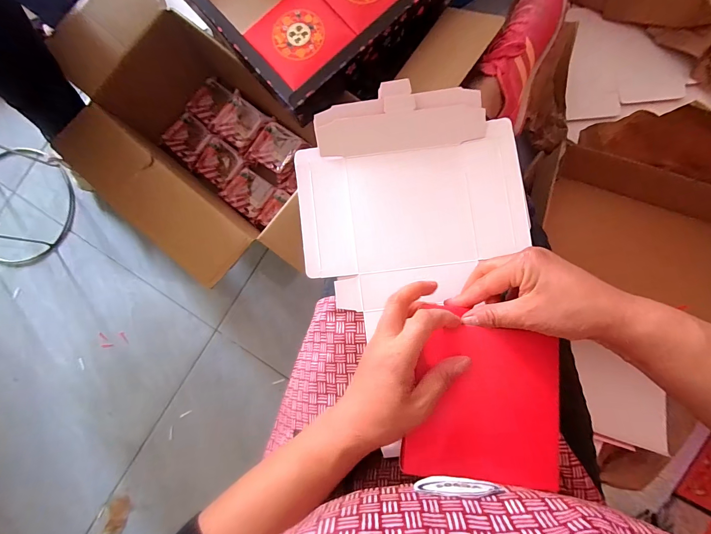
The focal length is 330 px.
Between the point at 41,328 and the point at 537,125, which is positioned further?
the point at 41,328

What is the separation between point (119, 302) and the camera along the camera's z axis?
0.755m

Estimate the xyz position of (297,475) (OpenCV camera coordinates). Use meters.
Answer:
(-0.044, 0.158, 0.248)

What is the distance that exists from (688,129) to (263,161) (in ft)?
2.430

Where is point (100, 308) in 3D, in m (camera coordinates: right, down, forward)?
(-0.590, 0.096, 0.754)

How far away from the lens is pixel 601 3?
2.131ft

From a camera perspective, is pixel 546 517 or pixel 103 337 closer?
pixel 546 517

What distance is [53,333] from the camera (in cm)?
76.3

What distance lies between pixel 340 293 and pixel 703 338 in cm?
27.5

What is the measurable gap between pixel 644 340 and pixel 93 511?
1.121 m

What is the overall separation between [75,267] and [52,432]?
40.1 cm

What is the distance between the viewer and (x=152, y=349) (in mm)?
736

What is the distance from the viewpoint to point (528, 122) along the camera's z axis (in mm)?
655

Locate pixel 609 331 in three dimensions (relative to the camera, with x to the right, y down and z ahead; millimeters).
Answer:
(179, 46, 229)

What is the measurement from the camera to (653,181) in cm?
61.7

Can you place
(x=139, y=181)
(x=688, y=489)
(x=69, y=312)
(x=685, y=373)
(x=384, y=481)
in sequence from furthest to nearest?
1. (x=69, y=312)
2. (x=688, y=489)
3. (x=139, y=181)
4. (x=384, y=481)
5. (x=685, y=373)

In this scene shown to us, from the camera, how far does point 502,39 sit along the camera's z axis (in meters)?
0.506

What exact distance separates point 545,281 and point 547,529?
0.155 m

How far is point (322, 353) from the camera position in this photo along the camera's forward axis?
1.171 ft

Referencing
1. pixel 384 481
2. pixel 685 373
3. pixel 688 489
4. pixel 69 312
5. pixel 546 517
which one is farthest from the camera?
pixel 69 312

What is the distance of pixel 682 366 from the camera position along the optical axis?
0.709 ft

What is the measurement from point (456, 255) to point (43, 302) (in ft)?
3.071
